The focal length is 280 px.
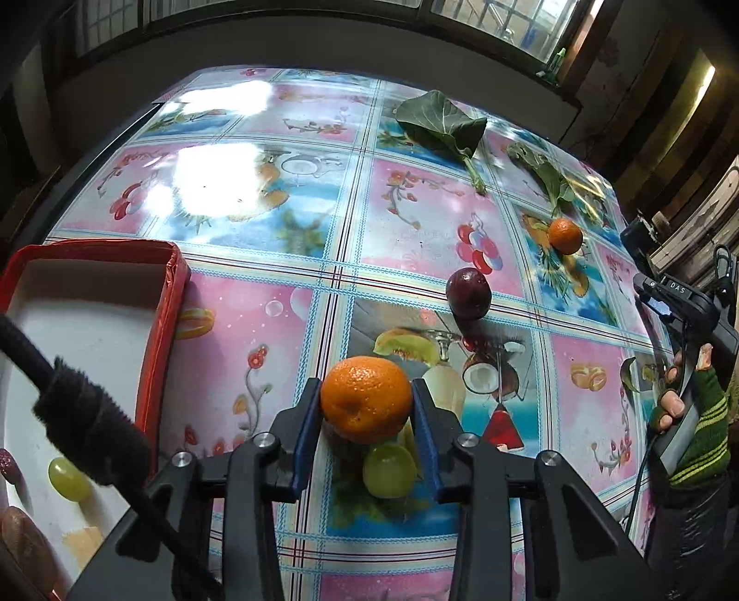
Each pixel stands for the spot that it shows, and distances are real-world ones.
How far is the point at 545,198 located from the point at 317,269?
11.71 inches

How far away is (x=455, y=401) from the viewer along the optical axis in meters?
0.143

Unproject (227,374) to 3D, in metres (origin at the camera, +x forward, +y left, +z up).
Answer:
(0.127, 0.069, -0.030)

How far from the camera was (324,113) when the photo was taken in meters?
0.263

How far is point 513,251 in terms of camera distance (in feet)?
0.686

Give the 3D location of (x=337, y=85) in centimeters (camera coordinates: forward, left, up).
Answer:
(29.0, 3.9, 30.4)

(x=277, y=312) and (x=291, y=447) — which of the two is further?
(x=277, y=312)

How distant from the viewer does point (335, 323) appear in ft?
0.493

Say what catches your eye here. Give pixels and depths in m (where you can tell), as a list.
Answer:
- fruit-print counter (259, 333): 0.140 m
- green grape (69, 478)

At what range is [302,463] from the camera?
0.242 ft

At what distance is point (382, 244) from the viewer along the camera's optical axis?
0.599 ft

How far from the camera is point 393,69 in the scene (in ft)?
2.528

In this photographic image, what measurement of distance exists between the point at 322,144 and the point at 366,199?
0.088 metres

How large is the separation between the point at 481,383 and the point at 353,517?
3.92 inches

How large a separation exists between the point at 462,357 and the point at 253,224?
155 mm

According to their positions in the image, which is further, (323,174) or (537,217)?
(537,217)

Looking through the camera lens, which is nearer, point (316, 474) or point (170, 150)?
point (316, 474)

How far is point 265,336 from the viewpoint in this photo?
14.0 cm
